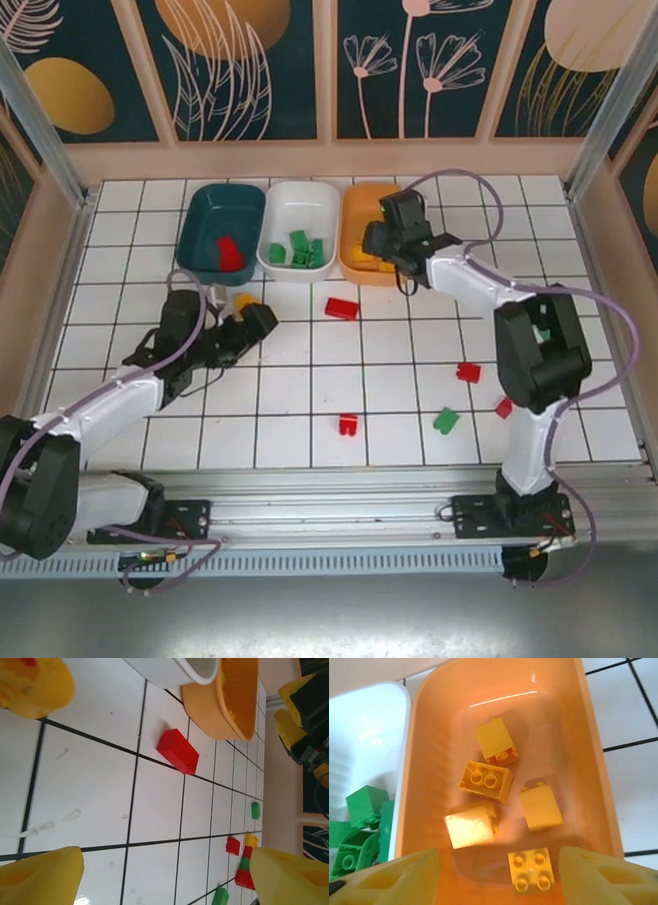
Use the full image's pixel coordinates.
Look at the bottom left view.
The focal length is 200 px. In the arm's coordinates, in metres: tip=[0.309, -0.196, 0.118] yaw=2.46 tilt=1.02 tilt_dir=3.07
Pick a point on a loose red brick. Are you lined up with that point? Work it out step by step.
Loose red brick: at (177, 751)
Going straight down, the gripper lands at: (55, 830)
Gap right in the image ≈ 0.133 m
Gap up in the image ≈ 0.079 m
Image right, in the arm's axes = (cos(yaw), sin(yaw)) = (cos(2.46), sin(2.46)) = (-0.777, 0.630)
Image up, in the arm's axes = (-sin(yaw), cos(yaw)) = (-0.630, -0.777)
Move = gap right · image right + gap up · image up = 0.133 · (-0.777, 0.630) + 0.079 · (-0.630, -0.777) = (-0.153, 0.022) m
New position = tip + move = (0.309, -0.196) + (-0.153, 0.022) = (0.156, -0.174) m
Distance to move = √((-0.153)² + 0.022²) = 0.155 m
Lined up (within 0.02 m)? 0.155 ≥ 0.02, so no
